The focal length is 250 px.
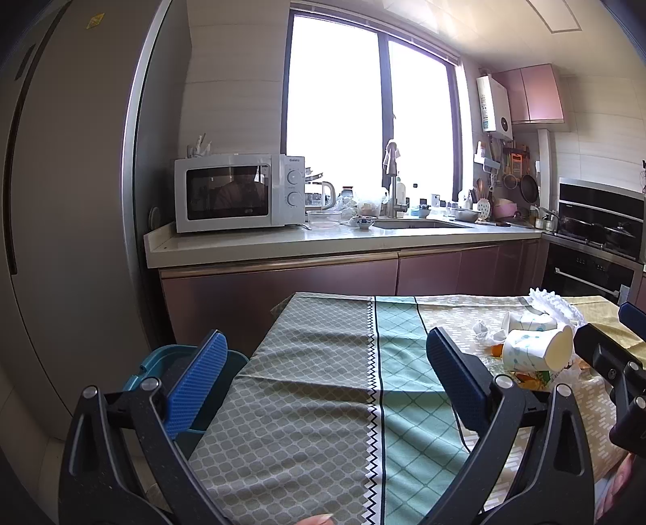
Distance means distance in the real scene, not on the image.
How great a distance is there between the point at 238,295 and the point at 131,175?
427 mm

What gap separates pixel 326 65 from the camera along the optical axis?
1173mm

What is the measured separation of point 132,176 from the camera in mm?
451

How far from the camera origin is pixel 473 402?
0.202ft

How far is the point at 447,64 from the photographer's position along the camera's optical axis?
143.3 cm

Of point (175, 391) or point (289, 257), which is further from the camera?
point (289, 257)

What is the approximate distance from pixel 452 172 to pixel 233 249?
1.81 meters

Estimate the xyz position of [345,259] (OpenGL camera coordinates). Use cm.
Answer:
(5.5, 0.2, -72.0)

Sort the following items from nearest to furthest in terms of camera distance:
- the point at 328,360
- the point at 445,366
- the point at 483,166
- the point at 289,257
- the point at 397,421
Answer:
1. the point at 445,366
2. the point at 397,421
3. the point at 328,360
4. the point at 289,257
5. the point at 483,166

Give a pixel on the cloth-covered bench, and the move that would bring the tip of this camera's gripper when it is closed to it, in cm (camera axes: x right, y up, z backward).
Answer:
(323, 387), offset (-0.3, -10.8, -12.3)

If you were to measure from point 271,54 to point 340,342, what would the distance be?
137.4 centimetres

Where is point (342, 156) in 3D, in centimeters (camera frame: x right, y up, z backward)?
(9.6, 60.5, -135.8)

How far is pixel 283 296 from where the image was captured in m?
0.68

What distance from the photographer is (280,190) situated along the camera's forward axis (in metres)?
0.78

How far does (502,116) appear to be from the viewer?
144.1 centimetres

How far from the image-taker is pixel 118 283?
1.392 ft

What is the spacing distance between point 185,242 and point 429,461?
719mm

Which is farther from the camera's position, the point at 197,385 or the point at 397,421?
the point at 397,421
